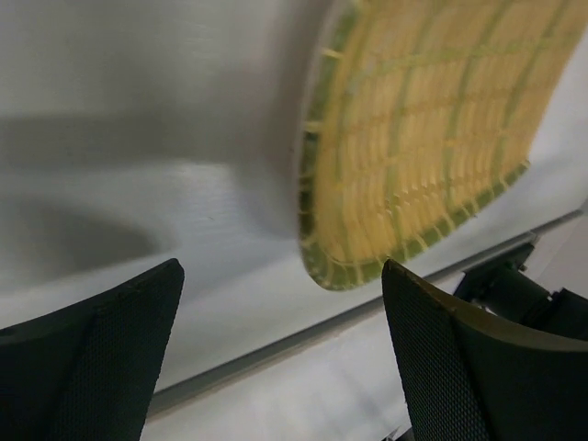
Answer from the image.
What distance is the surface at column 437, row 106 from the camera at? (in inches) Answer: 7.8in
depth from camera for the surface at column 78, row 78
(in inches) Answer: 4.1in
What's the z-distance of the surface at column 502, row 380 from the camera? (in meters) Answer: 0.062m
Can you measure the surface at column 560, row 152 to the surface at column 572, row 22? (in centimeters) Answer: 23.3cm
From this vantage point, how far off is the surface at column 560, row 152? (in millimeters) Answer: 385mm
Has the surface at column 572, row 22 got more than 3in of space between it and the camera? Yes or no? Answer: yes
